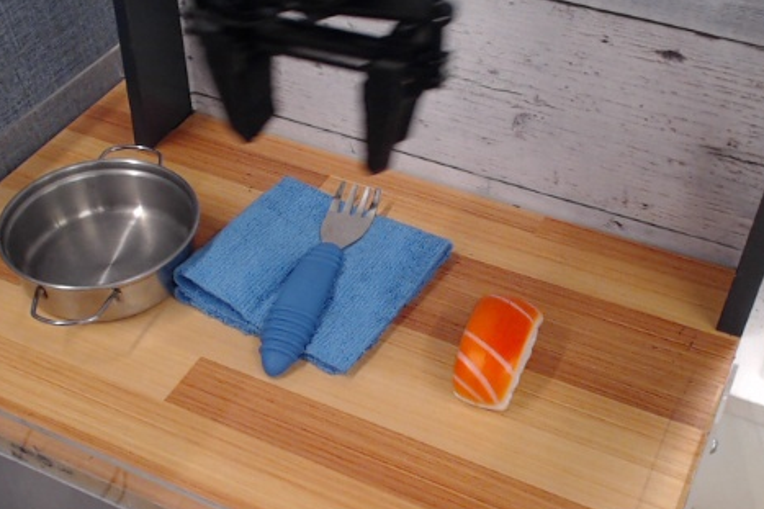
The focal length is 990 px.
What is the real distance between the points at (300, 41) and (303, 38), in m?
0.002
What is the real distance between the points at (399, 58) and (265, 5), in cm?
6.7
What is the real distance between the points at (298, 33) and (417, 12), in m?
0.048
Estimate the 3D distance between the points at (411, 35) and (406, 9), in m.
0.011
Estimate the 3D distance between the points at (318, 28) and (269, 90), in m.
0.047
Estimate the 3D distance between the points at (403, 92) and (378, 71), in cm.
1.2
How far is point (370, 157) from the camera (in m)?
0.372
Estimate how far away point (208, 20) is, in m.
0.356
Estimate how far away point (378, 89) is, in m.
0.346
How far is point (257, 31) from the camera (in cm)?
36.0
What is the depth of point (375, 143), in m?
0.365
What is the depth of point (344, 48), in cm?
35.1
